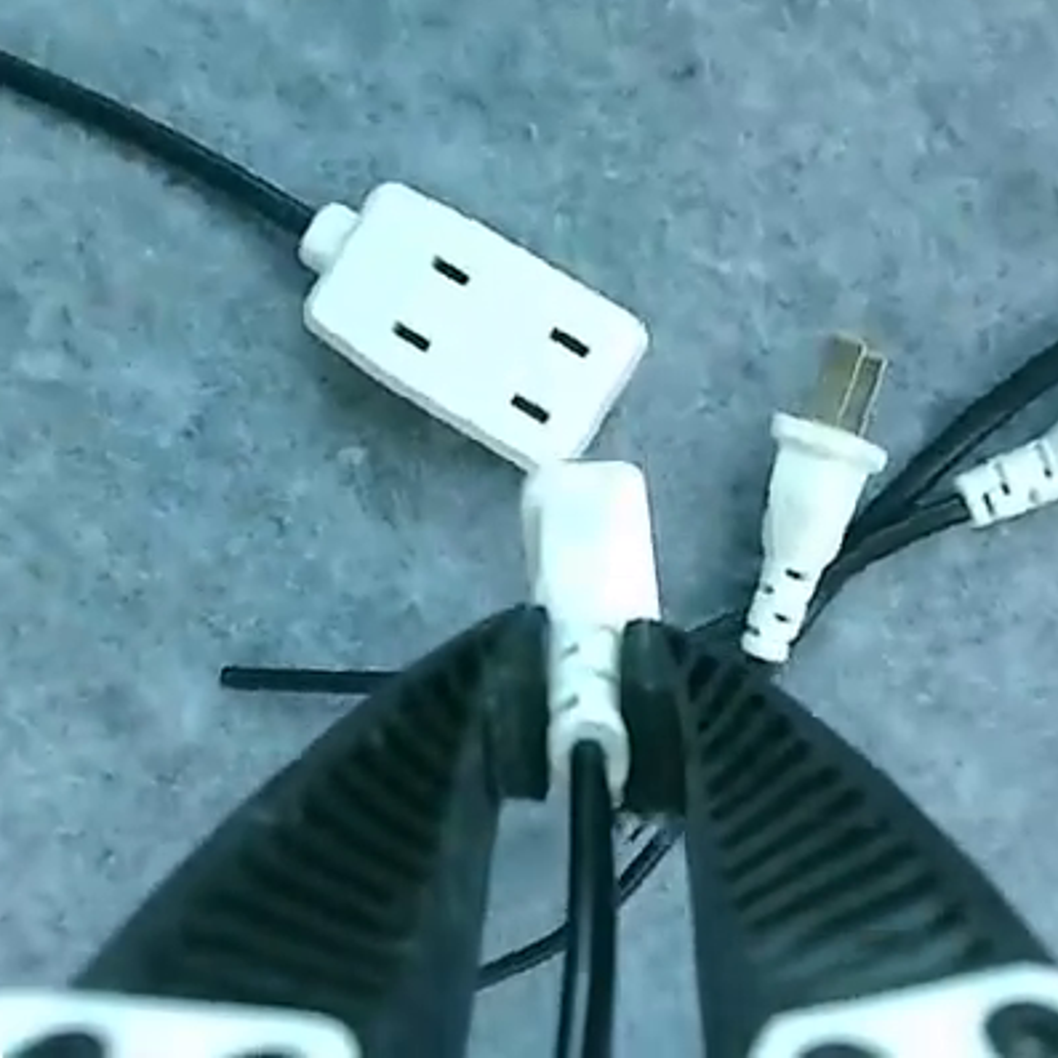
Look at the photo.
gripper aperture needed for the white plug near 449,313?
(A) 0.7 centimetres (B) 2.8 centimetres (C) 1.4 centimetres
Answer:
B
